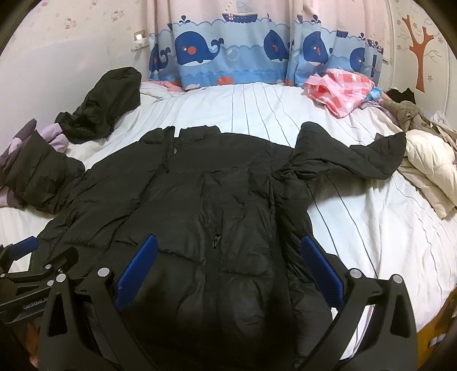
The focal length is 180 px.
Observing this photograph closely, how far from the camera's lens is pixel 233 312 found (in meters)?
0.15

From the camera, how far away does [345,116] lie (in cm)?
60.3

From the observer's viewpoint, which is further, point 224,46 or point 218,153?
point 224,46

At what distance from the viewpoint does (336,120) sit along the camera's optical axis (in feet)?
1.90

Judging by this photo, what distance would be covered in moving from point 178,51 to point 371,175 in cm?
113.2

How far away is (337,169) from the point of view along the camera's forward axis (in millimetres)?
243

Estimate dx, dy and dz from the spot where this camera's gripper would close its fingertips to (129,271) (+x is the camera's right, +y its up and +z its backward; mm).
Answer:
(-50, -7, 58)

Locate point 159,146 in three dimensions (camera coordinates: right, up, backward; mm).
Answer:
(-163, 97, -404)

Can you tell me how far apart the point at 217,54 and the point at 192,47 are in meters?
0.16

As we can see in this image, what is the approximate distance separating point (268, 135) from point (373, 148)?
331 mm

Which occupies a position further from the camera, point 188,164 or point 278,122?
point 278,122

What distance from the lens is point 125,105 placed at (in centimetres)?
69.0

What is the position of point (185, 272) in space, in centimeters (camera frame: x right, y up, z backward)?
(-4.6, -9.9, -17.9)

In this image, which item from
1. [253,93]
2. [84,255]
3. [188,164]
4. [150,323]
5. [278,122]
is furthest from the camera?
[253,93]

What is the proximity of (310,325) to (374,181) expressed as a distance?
0.34 meters

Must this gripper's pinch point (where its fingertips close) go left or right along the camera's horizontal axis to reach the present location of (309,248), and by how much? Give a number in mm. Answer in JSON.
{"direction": "right", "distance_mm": 51}

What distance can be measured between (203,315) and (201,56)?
1169 millimetres

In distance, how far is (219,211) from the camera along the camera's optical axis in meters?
0.25

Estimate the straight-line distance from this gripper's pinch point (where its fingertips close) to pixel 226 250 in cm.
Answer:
9.0

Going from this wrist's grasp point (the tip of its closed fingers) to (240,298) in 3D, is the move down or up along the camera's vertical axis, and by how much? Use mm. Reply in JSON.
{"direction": "down", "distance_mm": 85}

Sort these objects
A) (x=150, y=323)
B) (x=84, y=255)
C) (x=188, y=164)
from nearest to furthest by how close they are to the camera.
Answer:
(x=150, y=323)
(x=84, y=255)
(x=188, y=164)

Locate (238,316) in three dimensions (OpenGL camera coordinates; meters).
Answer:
(0.012, -0.136, -0.147)

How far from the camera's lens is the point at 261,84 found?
861 mm

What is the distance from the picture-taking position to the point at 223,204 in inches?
10.23

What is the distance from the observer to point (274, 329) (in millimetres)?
134

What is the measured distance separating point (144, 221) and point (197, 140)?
281mm

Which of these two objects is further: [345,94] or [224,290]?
[345,94]
